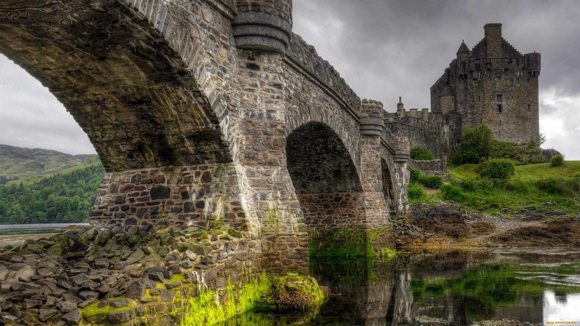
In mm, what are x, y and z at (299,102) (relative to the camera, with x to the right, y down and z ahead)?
(206, -1287, 9898)

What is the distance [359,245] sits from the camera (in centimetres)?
1536

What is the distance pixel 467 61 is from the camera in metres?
46.8

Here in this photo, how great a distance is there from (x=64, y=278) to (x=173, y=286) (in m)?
1.14

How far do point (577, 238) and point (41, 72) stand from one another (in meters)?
19.7

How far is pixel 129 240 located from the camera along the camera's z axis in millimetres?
6945

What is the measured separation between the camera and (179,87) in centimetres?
652

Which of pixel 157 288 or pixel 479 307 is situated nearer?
pixel 157 288

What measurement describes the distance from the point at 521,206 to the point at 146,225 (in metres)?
23.1

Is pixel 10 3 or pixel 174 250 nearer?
pixel 10 3

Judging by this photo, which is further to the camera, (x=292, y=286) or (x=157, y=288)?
(x=292, y=286)

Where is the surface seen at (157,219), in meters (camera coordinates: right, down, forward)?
(-2.15, 0.91, 7.52)

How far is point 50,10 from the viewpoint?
5.04 metres

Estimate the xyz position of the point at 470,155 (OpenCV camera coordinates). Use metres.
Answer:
(15.82, -0.67, 40.62)

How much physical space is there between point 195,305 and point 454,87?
47296mm

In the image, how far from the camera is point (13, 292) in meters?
4.36

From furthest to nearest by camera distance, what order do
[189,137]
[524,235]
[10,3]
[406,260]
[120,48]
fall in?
[524,235]
[406,260]
[189,137]
[120,48]
[10,3]

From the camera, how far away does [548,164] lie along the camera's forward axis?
113 feet

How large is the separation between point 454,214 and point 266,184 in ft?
57.6

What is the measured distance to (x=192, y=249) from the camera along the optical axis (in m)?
5.98

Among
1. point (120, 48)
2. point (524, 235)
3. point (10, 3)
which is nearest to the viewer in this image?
point (10, 3)

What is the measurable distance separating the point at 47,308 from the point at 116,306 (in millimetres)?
611

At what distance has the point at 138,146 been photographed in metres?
7.71
